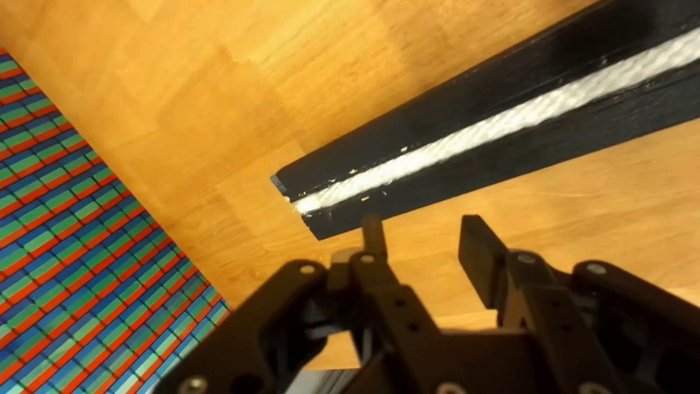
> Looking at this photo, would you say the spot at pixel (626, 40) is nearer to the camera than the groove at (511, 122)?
Yes
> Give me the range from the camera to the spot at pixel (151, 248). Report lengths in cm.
79 cm
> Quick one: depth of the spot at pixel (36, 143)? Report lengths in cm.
71 cm
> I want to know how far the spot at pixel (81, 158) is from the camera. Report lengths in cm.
75 cm
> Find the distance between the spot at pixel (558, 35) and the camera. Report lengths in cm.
19 cm
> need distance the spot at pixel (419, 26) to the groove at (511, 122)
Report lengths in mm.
95 mm
